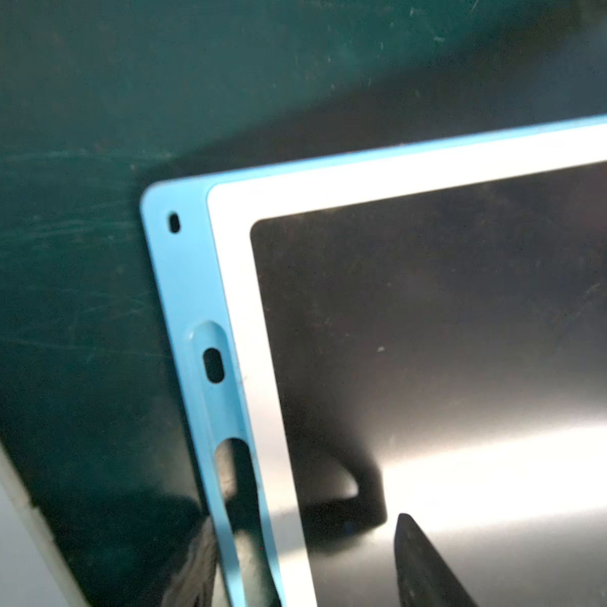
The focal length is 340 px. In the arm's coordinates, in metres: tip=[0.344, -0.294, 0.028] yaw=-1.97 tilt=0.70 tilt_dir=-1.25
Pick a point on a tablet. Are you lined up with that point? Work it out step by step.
Tablet: pixel (484, 330)
Spot straight below the gripper: (305, 521)
Gap right in the picture ≈ 0.041 m
Gap up in the picture ≈ 0.050 m
Picture right, in the arm's axes = (cos(yaw), sin(yaw)) = (cos(-1.97), sin(-1.97)) = (-0.389, -0.921)
Picture up, in the arm's axes = (-sin(yaw), cos(yaw)) = (0.921, -0.389)
Move = gap right × picture right + gap up × picture up = 0.041 × (-0.389, -0.921) + 0.050 × (0.921, -0.389) = (0.030, -0.057) m
New position = tip + move = (0.344, -0.294) + (0.030, -0.057) = (0.374, -0.351) m
Distance to move = √(0.030² + (-0.057)²) = 0.064 m
Lined up (within 0.02 m)? 0.064 ≥ 0.02, so no
